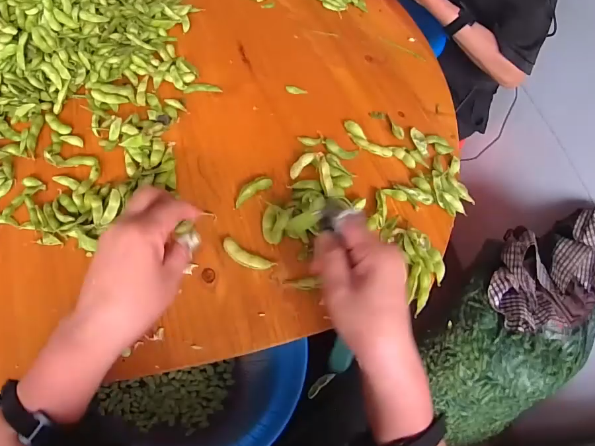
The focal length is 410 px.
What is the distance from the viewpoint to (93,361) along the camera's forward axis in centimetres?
25.2

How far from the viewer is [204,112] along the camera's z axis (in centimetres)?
47.4

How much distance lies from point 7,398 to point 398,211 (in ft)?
1.418

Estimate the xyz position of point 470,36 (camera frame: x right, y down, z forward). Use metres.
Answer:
(0.350, -0.334, 0.670)

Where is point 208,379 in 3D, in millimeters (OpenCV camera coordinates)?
(-134, 260, 625)

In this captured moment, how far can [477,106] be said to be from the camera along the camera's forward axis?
0.867 m

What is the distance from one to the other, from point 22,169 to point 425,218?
48.0cm

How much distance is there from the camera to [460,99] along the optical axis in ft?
2.781

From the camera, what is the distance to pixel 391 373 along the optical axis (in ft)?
0.949

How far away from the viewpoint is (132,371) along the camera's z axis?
0.331 m

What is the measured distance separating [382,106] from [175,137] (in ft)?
0.931

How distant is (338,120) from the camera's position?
506 mm

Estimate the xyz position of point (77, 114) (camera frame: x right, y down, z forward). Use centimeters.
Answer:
(-26.7, -13.2, 43.3)

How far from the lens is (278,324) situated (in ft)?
1.250

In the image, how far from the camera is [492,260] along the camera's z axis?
33.72 inches
